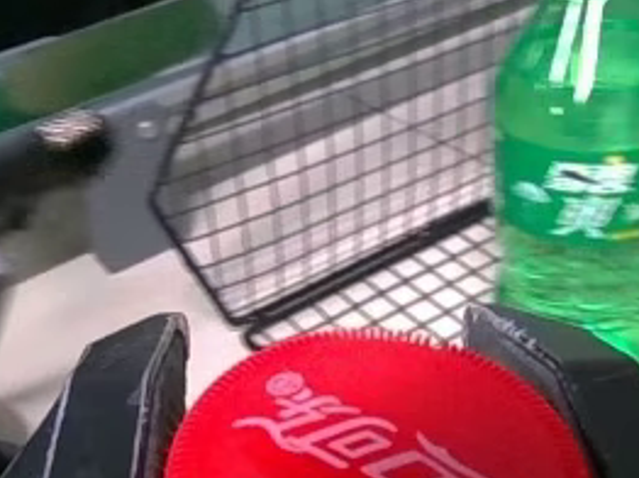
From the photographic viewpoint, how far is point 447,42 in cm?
50.3

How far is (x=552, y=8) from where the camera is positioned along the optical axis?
267 millimetres

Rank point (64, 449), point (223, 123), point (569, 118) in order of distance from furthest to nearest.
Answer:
point (223, 123)
point (569, 118)
point (64, 449)

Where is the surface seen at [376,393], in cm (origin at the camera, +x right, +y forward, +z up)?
(0.4, 7.4, -1.2)

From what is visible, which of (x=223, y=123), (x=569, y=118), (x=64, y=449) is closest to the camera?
(x=64, y=449)

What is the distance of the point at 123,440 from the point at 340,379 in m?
0.017

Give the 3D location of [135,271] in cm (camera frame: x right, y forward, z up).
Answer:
(-7.9, 40.7, -1.4)

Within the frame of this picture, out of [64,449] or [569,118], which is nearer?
[64,449]

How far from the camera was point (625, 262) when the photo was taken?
28.3 cm

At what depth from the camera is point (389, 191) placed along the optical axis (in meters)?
0.448

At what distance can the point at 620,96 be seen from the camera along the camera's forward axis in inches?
10.25

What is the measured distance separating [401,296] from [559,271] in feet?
0.330

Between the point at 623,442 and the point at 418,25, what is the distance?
0.428 meters

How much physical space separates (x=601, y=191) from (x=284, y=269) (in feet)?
0.520

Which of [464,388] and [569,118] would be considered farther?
[569,118]

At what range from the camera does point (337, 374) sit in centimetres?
7.5

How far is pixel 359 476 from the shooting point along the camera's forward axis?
0.221ft

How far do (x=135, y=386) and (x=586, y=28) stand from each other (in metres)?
0.211

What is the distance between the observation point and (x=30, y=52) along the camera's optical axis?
1.409 ft

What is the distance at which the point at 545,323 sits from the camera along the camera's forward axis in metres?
0.092

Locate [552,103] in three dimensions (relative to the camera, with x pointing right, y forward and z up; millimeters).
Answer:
(62, 266, 36)

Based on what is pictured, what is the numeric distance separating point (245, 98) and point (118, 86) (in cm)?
5.6
